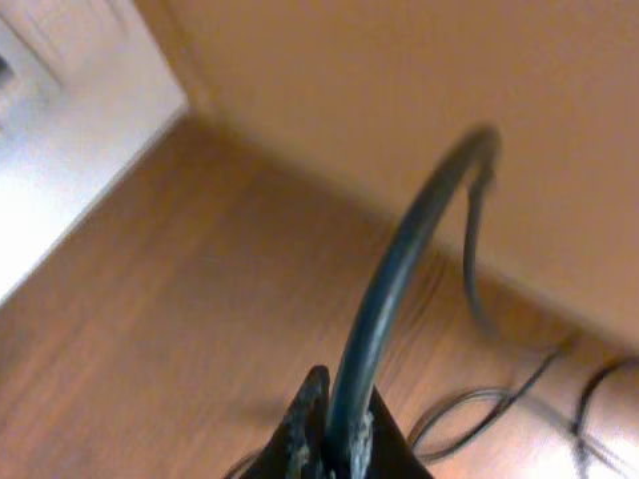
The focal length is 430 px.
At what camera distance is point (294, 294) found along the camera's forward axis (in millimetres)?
493

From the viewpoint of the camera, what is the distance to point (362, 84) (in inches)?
14.42

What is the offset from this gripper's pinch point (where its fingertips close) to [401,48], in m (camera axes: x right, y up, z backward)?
(0.055, 0.174, -0.216)

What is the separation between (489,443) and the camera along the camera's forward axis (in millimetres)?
416

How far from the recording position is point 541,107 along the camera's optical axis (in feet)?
0.922

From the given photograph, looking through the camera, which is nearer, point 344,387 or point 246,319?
point 344,387

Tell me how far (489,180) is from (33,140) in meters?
0.442

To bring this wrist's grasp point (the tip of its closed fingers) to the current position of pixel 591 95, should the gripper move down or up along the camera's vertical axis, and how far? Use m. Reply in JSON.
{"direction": "up", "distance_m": 0.123}

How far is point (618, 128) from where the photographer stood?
0.259 meters

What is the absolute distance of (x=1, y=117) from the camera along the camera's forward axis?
403 millimetres

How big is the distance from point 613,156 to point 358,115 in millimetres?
213

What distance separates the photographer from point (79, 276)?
0.523 metres

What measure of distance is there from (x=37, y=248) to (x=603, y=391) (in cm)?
64.2

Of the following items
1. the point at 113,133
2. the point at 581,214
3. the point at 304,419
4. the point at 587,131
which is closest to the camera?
the point at 304,419

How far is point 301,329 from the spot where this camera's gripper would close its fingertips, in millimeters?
387

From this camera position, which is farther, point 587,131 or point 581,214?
point 581,214

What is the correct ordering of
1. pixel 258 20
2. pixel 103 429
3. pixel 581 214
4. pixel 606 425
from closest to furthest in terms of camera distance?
pixel 581 214
pixel 258 20
pixel 606 425
pixel 103 429

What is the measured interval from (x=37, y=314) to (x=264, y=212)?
28.1 cm

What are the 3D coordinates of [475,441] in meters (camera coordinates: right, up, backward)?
(0.155, -0.199, -0.418)

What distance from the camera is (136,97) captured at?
1.729 ft

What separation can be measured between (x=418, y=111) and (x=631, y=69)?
156mm

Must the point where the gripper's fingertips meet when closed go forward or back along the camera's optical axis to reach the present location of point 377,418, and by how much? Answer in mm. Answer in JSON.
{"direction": "back", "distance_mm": 24}

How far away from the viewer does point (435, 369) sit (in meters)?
0.447

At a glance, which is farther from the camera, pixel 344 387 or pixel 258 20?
pixel 258 20

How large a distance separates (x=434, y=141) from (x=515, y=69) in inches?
4.29

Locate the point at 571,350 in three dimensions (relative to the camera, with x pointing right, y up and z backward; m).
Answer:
(0.268, -0.118, -0.443)

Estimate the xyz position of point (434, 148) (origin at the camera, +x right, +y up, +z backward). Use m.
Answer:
(0.103, 0.081, -0.379)
